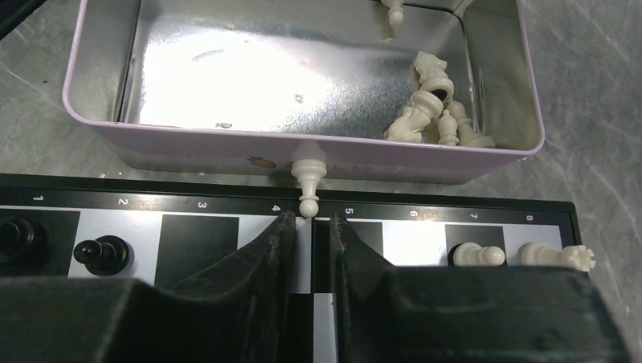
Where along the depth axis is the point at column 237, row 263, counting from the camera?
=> ~8.9 cm
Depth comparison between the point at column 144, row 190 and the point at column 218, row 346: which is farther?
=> the point at column 144, row 190
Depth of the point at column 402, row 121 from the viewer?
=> ~18.2 cm
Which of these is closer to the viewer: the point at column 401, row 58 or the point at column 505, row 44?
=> the point at column 505, row 44
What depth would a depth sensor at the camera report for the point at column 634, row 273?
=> ~19.8 cm
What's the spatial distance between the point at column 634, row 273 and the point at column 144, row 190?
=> ~26.5 cm
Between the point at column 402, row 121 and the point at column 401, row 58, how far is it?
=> ~4.7 cm
